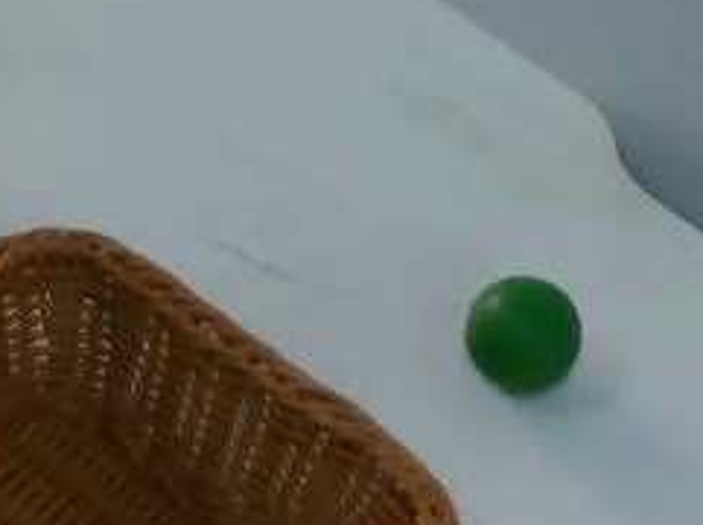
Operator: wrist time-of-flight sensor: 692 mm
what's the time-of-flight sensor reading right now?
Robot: 692 mm
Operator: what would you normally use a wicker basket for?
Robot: it's normally used for holding or carrying things.
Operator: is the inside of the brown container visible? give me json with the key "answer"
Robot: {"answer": "yes"}
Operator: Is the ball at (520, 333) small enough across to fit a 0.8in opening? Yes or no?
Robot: No.
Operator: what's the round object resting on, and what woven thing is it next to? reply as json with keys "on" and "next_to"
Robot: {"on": "white surface", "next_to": "basket"}
